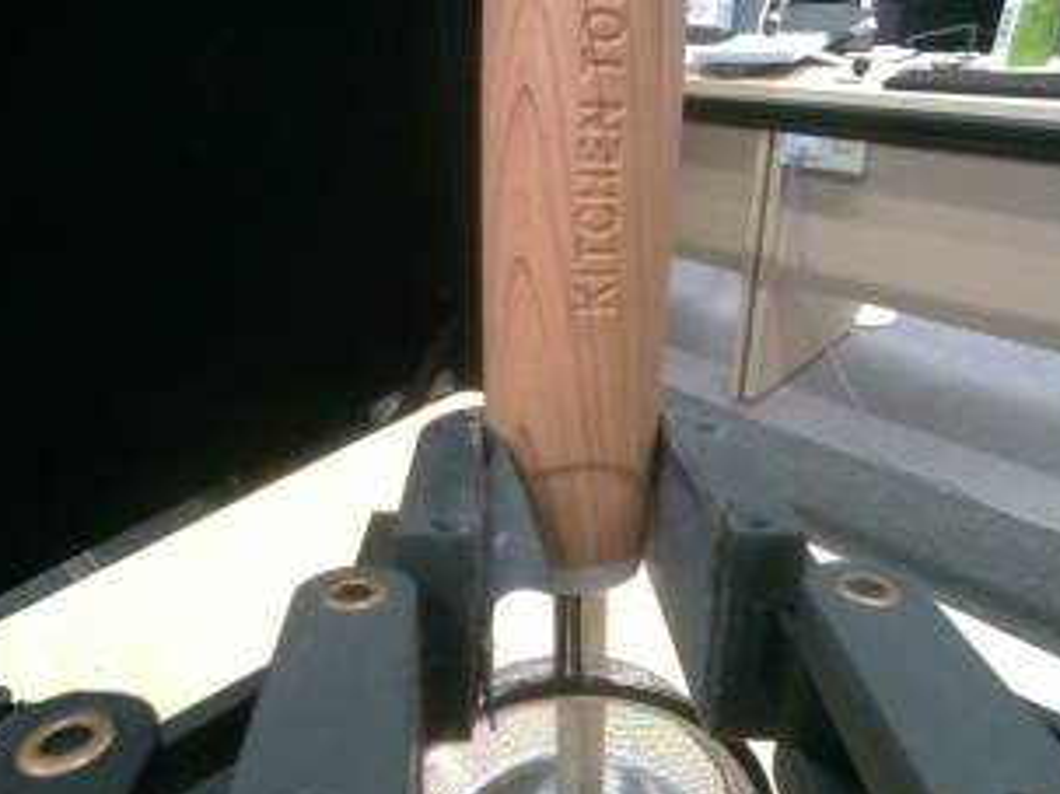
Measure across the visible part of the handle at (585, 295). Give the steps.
Real size ≈ 2.2 cm
Opposite edges: (485, 292), (667, 298)
Size in the image = √((667 − 485)² + (298 − 292)²) = 182 px
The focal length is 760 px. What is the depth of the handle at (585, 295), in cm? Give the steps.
Depth = focal length × real size / size in the image = 760 × 2.2 / 182 = 9.2 cm
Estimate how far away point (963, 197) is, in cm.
144.3
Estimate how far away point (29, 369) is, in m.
1.04
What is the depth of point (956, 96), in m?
1.26
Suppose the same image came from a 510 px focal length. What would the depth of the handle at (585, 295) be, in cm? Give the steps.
Depth = focal length × real size / size in the image = 510 × 2.2 / 182 = 6.2 cm
